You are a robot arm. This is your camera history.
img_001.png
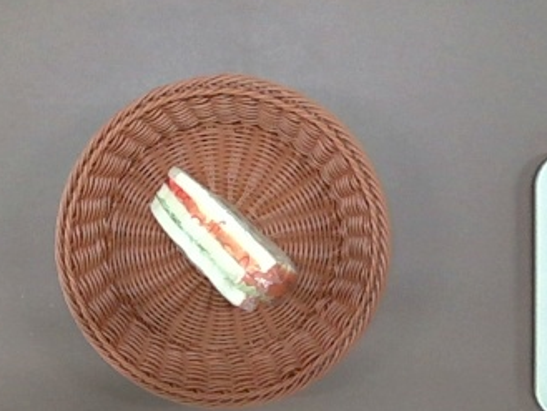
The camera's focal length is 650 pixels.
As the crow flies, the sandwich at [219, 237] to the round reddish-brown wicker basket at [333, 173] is 5.2 inches.
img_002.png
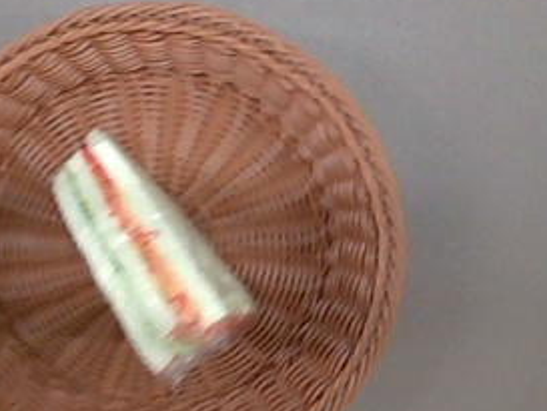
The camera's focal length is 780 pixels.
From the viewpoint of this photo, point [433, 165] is 20.0 inches away.
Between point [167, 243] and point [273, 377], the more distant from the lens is point [273, 377].
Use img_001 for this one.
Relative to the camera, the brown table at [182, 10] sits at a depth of 23.7 inches.
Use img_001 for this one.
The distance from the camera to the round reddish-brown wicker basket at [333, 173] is 23.3 inches.
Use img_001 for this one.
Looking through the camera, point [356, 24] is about 24.2 inches away.
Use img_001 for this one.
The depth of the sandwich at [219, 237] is 20.4 inches.
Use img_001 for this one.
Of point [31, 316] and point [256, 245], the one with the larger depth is point [31, 316].
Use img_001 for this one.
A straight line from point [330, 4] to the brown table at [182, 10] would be 5.3 inches long.
